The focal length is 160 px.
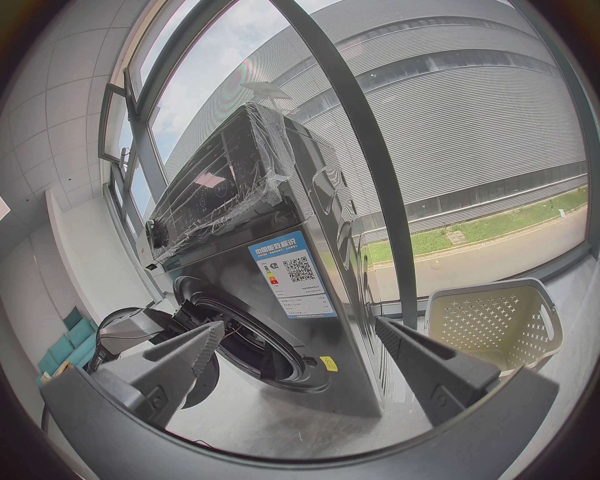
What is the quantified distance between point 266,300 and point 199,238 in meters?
0.125

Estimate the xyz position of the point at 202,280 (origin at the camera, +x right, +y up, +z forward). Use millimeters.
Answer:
(-174, -71, 258)

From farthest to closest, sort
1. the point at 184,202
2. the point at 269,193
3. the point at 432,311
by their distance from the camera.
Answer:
the point at 432,311, the point at 184,202, the point at 269,193

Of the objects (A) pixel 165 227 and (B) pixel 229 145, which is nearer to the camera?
(B) pixel 229 145

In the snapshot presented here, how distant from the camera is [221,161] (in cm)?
13.0

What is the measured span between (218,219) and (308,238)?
91 millimetres

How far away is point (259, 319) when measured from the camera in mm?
245

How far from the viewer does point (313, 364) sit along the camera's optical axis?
253 mm

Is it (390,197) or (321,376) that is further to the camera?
(390,197)

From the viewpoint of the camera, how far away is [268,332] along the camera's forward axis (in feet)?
0.838

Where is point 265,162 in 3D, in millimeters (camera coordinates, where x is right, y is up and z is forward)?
(-27, 59, 115)

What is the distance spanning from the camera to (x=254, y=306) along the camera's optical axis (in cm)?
23.3

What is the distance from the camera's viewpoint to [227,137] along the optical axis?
0.121 m

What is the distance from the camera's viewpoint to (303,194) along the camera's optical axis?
153mm

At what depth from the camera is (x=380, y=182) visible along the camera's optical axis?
1.301ft

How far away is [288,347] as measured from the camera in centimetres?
25.7

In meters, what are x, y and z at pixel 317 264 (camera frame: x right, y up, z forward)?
(0.017, -0.024, 0.161)

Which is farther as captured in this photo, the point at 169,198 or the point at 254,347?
the point at 254,347

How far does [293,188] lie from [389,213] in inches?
14.86

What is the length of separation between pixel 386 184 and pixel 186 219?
0.447 metres

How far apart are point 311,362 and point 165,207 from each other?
1.178ft

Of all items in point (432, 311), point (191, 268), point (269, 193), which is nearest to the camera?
point (269, 193)

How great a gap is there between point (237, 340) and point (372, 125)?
29.83 inches
